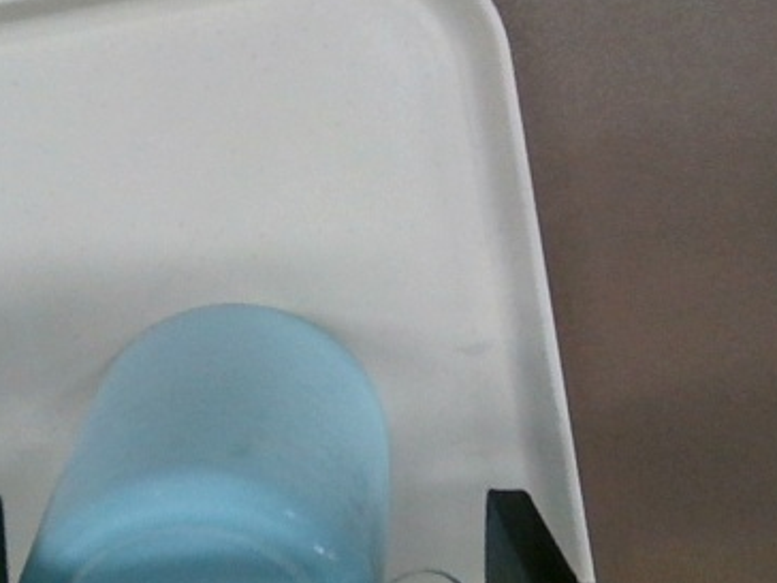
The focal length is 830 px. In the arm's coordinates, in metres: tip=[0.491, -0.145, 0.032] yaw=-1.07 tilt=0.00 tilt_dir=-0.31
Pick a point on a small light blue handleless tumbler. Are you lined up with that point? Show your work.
Small light blue handleless tumbler: at (205, 560)
Where the gripper would land: (249, 510)
Gap right in the picture ≈ -0.003 m
Gap up in the picture ≈ 0.016 m, after correcting for the viewing angle (in raw pixels, the point is below the landing spot)
Picture right, in the arm's axes = (cos(yaw), sin(yaw)) = (cos(-1.07), sin(-1.07)) = (0.480, -0.877)
Picture up, in the arm's axes = (-sin(yaw), cos(yaw)) = (0.877, 0.480)
Move = gap right * picture right + gap up * picture up = -0.003 * (0.480, -0.877) + 0.016 * (0.877, 0.480) = (0.013, 0.010) m
Target = tip + move = (0.491, -0.145) + (0.013, 0.010) = (0.504, -0.135) m
Distance to move = sqrt(0.013^2 + 0.010^2) = 0.016 m
Lined up (within 0.02 m)? 0.016 < 0.02, so yes
